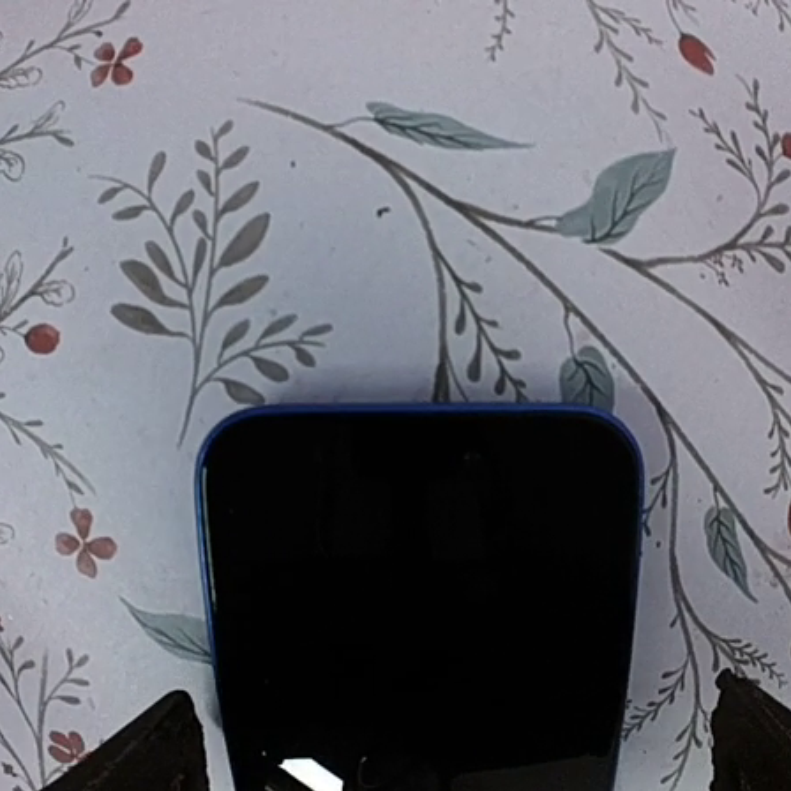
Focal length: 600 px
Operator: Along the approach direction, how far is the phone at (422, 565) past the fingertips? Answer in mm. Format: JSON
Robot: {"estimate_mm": 14}
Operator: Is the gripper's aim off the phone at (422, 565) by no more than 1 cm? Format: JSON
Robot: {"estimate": false}
